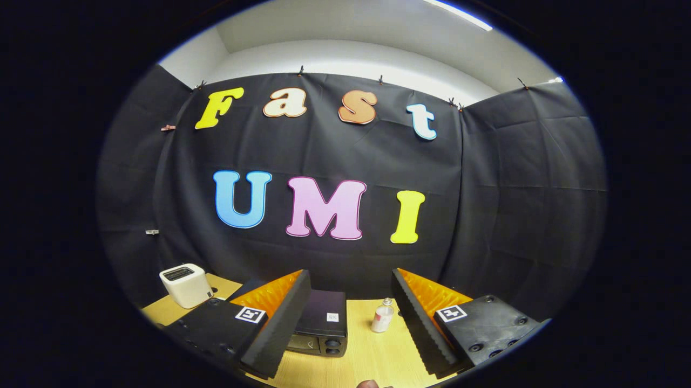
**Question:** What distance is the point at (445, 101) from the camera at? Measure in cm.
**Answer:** Estimated at 80.7 cm.

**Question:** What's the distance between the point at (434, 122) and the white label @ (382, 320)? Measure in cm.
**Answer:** Around 107.5 cm, point to point.

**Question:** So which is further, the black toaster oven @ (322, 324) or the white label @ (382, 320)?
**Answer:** The white label.

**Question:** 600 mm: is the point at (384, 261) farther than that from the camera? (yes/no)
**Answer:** Yes

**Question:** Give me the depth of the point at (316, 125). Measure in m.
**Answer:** 0.737 m from the camera.

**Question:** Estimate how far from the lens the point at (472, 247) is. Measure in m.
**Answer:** It's roughly 0.714 m from the lens.

